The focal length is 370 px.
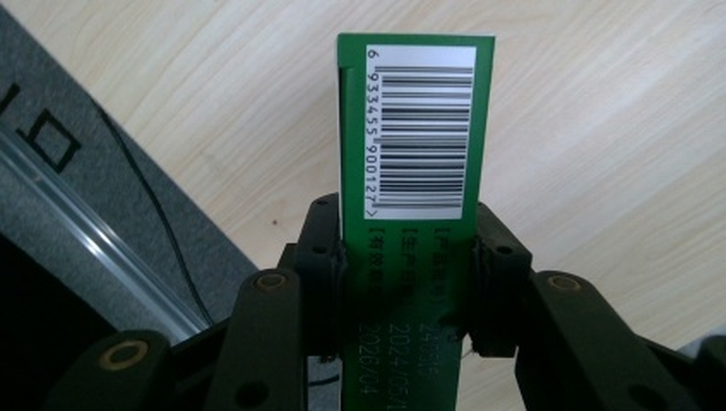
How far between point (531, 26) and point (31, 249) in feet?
4.267

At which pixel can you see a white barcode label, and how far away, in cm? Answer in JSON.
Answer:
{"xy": [420, 129], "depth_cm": 7.6}

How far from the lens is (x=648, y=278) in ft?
0.807

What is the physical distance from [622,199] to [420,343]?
0.213 meters

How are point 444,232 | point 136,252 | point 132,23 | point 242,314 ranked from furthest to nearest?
point 136,252 > point 132,23 > point 444,232 > point 242,314

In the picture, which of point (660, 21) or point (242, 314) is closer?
point (242, 314)

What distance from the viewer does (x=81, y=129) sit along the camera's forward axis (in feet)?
3.028

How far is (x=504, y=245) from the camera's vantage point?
80 mm

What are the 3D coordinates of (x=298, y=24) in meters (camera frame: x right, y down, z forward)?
(-0.039, -0.110, 0.224)

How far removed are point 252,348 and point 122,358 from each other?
21 millimetres

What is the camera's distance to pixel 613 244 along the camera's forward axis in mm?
242

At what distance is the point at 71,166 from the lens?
0.954 metres

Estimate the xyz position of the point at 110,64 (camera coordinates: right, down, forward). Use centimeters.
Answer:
(-16.5, -9.3, 24.1)

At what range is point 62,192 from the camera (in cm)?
96.8

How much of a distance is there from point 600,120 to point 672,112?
4.0 cm

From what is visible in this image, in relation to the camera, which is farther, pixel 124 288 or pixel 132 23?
pixel 124 288

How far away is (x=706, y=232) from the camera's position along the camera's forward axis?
0.769 feet

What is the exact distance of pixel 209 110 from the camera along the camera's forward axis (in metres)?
0.243
